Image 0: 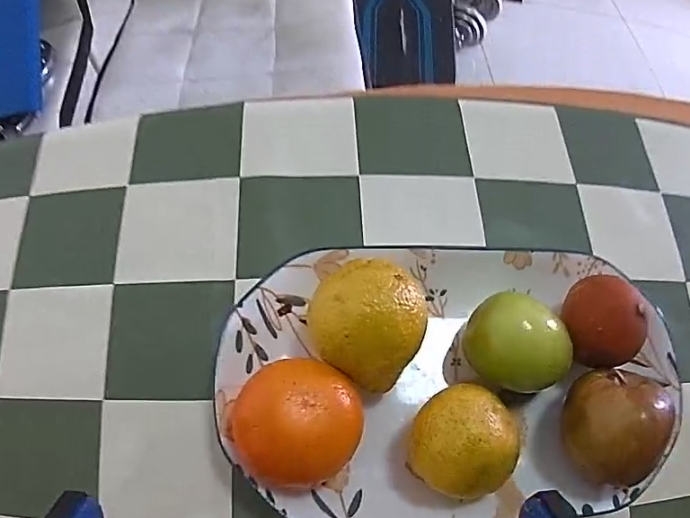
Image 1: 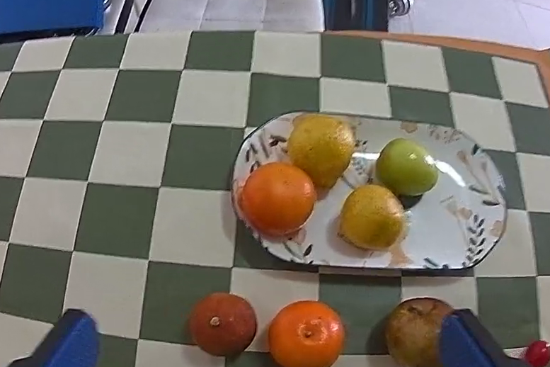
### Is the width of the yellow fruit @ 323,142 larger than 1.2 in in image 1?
yes

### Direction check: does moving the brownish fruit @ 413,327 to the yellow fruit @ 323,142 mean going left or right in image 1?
left

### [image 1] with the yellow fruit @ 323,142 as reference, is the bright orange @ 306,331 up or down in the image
down

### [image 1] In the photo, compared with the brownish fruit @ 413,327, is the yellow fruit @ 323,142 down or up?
up

